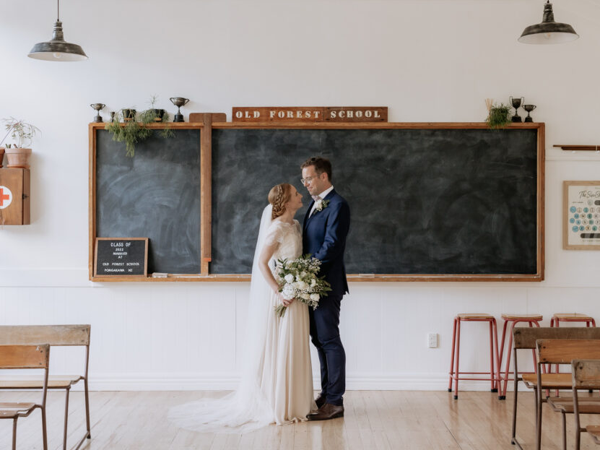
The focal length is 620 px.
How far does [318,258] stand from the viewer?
4391 mm

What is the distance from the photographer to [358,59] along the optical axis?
541cm

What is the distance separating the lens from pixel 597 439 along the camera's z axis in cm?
296

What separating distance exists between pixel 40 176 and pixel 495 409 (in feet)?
14.0

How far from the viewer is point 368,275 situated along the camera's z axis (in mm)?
5374

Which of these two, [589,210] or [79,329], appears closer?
[79,329]

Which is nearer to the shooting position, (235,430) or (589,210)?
(235,430)

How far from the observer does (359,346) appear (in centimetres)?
543

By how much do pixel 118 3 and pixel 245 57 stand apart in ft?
3.97

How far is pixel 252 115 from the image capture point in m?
5.39

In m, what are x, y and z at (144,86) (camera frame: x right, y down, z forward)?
(-1.36, -1.21, 5.43)

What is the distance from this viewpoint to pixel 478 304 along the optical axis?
213 inches

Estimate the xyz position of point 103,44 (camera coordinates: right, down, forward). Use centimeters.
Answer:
(-171, -157, 542)

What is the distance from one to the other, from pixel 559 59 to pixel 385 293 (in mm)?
2535

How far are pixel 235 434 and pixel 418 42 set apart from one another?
11.6 feet

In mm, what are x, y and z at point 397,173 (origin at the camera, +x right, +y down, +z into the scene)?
(850, -447, 5429)

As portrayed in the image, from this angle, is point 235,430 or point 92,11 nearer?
point 235,430

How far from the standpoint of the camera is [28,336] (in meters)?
3.96

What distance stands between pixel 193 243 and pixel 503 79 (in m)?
3.05

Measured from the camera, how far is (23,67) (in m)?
5.43

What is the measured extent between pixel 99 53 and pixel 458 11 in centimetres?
314
